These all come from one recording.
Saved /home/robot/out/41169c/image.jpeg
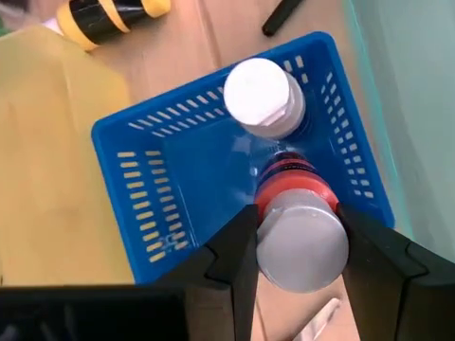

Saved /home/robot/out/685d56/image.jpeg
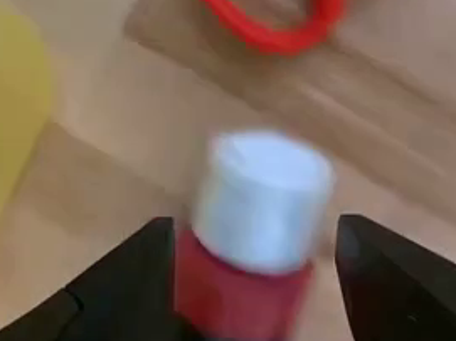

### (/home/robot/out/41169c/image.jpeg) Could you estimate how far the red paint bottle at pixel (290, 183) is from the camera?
114 mm

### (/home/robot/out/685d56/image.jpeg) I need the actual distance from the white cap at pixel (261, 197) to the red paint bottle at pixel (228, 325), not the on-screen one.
33 mm

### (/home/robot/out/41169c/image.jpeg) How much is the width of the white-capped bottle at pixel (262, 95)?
28 mm

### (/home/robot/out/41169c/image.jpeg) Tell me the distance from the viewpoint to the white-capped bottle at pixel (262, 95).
122 mm

